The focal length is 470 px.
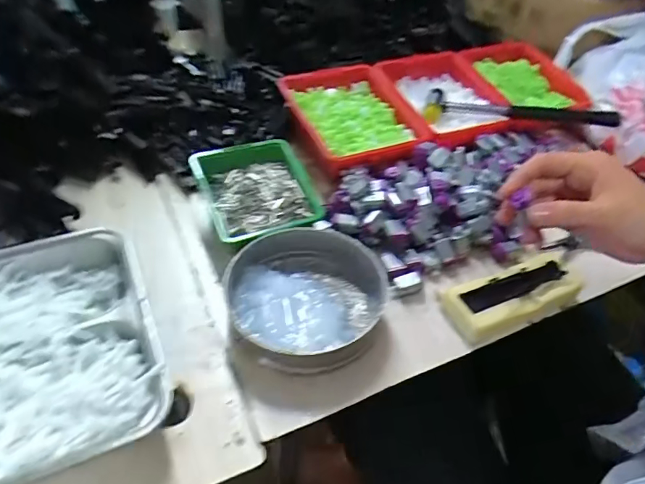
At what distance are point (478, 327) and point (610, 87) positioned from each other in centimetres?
46.0

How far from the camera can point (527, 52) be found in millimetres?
753

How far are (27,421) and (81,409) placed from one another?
0.114ft

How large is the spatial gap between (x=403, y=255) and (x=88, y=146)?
1.269ft

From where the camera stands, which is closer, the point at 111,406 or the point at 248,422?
the point at 111,406

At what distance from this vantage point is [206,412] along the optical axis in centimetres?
36.5

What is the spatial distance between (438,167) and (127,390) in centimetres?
39.0

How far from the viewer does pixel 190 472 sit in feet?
1.08

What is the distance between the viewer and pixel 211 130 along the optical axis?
62.3cm

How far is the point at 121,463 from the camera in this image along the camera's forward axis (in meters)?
0.33

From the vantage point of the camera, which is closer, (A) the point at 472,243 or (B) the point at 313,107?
(A) the point at 472,243

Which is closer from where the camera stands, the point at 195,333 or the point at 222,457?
the point at 222,457

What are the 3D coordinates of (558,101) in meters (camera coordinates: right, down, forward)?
(0.359, -0.214, 0.716)

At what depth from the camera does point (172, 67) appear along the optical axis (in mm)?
662

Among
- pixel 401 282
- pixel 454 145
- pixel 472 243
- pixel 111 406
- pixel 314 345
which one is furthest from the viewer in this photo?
pixel 454 145

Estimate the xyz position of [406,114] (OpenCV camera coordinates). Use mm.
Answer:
(111, -170, 626)

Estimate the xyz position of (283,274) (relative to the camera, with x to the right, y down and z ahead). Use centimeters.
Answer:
(-3.9, 3.2, 45.9)

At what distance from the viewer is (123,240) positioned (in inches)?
17.29

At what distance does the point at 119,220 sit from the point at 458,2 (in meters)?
0.76

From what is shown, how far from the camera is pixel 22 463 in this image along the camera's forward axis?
0.978 ft

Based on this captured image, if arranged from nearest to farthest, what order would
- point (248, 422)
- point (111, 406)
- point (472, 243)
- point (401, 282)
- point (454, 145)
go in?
point (111, 406)
point (248, 422)
point (401, 282)
point (472, 243)
point (454, 145)

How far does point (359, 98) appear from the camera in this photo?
637 millimetres
